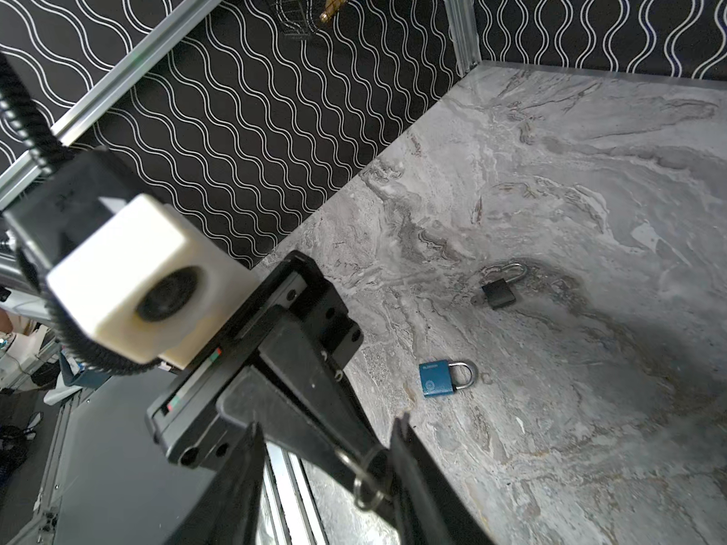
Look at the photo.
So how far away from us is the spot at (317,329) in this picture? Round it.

0.17 m

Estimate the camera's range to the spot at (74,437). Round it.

0.61 m

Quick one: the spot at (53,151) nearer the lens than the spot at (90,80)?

yep

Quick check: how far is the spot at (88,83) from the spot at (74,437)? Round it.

0.69 m

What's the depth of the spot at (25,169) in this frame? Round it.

0.41 m

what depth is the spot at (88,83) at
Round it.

0.41 m

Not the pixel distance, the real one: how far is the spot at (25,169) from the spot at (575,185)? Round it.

0.82 m

